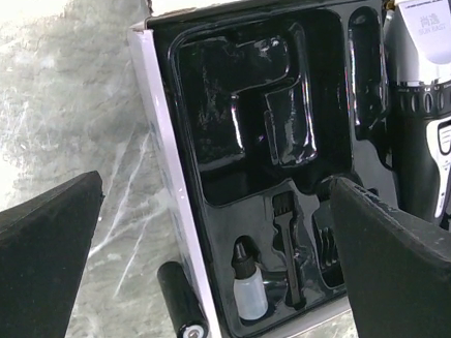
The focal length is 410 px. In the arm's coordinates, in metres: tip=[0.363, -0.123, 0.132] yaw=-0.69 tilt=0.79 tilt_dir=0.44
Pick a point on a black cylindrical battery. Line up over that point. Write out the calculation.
Black cylindrical battery: at (191, 329)
Going straight down, the gripper lands at: (172, 150)
Error right in the picture ~ 0.008 m
Error up in the picture ~ -0.102 m
Picture right, in the arm's axes = (cos(yaw), sin(yaw)) = (cos(-0.69), sin(-0.69)) = (0.771, -0.637)
Picture up, in the arm's axes = (-sin(yaw), cos(yaw)) = (0.637, 0.771)
Move = error right * picture right + error up * picture up = 0.008 * (0.771, -0.637) + (-0.102) * (0.637, 0.771) = (-0.059, -0.084) m
New position = tip + move = (0.363, -0.123) + (-0.059, -0.084) = (0.304, -0.207) m
Distance to move = sqrt((-0.059)**2 + (-0.084)**2) = 0.103 m
Lined up before moving (within 0.02 m)? 0.103 >= 0.02, so no
